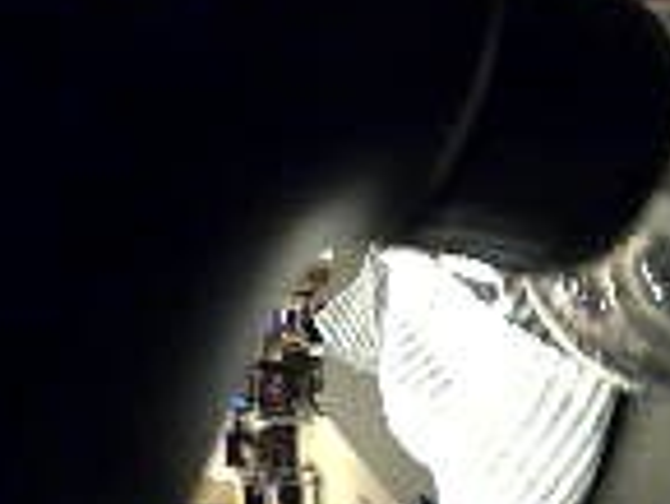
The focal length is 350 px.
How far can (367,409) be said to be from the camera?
0.54 m

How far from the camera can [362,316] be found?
40.0 cm

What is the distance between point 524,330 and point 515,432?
5.5 cm

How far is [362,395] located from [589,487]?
0.44 m

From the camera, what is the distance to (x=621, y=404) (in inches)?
5.84

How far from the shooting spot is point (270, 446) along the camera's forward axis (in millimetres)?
4994

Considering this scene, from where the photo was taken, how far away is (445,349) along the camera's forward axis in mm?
221

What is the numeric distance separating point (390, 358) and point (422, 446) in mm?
61

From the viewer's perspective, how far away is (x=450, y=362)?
211mm

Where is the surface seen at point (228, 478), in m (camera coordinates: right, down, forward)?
(-1.680, 3.294, 4.733)

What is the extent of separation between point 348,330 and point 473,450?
22.4cm

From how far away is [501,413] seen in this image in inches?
6.52

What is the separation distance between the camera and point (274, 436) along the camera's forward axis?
16.596 ft

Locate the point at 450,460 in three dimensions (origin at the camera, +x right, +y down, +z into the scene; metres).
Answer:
(0.061, 0.126, 0.188)

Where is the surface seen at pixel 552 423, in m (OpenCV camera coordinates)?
(0.104, 0.093, 0.150)

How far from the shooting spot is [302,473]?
4260 mm
